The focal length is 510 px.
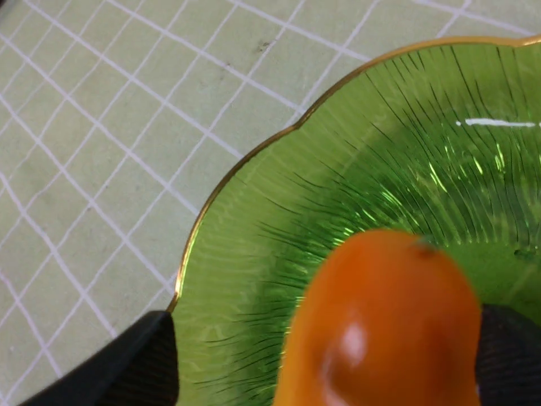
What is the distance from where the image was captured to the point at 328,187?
0.782 ft

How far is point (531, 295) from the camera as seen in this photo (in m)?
0.192

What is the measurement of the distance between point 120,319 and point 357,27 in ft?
0.755

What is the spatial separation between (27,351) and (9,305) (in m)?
0.048

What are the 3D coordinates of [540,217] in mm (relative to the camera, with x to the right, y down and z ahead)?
(109, 6, 200)

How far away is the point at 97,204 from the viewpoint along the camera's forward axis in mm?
379

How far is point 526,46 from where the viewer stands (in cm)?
19.3

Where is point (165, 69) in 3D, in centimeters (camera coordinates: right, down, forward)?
(-8.0, -10.3, 40.5)

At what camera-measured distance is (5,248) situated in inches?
16.43

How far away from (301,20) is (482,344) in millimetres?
282

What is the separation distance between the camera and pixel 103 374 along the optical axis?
0.088 meters

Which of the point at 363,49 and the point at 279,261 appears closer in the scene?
the point at 279,261

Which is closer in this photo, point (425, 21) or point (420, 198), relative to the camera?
point (420, 198)

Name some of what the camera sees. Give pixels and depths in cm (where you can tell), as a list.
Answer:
- plate (443, 169): 22.0 cm
- mango (387, 322)

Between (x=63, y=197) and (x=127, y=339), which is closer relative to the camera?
(x=127, y=339)

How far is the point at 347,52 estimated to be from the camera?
1.018 feet

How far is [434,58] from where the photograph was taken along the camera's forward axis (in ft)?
0.691

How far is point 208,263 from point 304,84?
0.140 m
